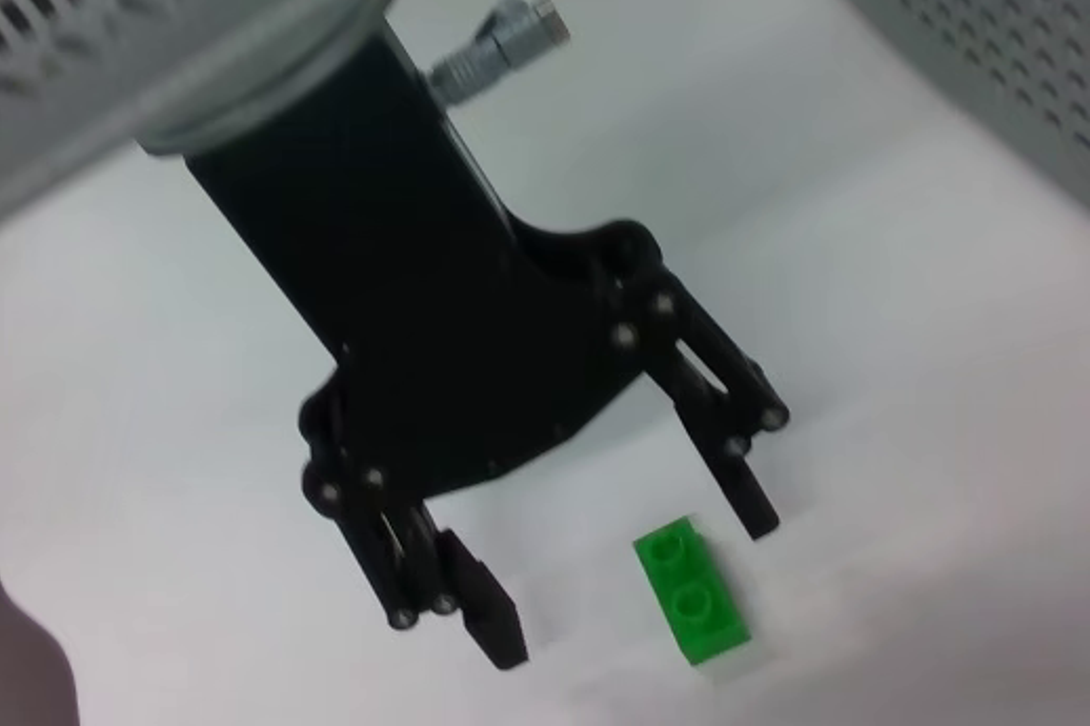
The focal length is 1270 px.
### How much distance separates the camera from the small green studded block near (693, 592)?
305 mm.

